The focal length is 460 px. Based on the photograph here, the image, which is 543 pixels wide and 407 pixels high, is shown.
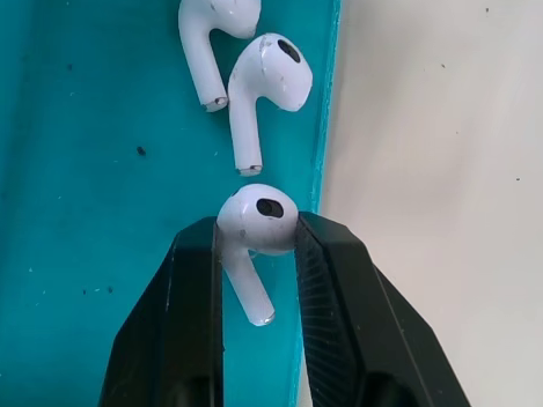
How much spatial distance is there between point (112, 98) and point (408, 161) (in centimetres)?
9.2

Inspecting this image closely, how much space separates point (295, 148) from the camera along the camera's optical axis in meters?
0.135

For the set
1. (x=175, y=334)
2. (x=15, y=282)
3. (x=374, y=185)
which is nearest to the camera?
(x=175, y=334)

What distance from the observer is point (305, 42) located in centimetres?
13.5

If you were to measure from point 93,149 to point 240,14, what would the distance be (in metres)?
0.053

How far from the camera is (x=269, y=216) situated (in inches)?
3.87

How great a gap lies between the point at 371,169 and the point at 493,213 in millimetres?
47

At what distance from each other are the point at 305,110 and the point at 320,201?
2.7 centimetres

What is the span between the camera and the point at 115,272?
119mm

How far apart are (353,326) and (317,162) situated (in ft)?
0.257

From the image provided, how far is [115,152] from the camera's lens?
0.120 metres

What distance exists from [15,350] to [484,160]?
0.153m

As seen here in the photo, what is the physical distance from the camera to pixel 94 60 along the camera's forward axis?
11.9cm

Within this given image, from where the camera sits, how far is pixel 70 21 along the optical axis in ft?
0.386

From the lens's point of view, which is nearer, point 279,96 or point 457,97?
point 279,96

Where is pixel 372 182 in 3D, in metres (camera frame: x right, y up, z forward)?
(0.031, 0.007, 0.144)

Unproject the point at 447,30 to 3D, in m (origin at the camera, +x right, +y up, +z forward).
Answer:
(0.058, 0.058, 0.155)

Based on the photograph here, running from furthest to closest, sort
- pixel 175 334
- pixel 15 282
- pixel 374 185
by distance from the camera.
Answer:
pixel 374 185 → pixel 15 282 → pixel 175 334

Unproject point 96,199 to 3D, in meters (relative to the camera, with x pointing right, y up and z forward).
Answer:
(-0.047, 0.001, 0.119)

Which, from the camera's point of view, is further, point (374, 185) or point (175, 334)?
point (374, 185)

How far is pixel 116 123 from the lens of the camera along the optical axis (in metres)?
0.120

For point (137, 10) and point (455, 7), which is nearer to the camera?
point (137, 10)

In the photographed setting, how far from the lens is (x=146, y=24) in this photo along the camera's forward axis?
0.122 m
